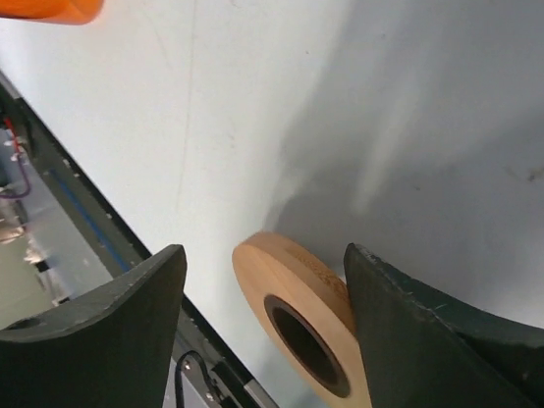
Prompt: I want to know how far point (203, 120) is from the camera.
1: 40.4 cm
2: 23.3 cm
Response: 2

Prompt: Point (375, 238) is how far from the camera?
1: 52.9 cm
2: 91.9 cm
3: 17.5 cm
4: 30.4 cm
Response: 3

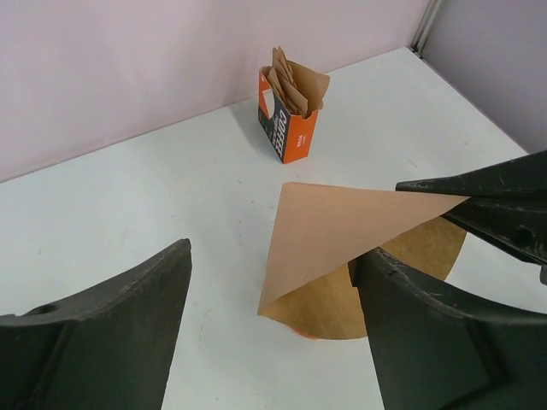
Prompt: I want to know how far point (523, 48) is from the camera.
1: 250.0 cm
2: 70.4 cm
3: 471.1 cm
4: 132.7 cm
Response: 2

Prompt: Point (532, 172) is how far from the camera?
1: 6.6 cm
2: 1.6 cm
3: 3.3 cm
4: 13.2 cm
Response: 4

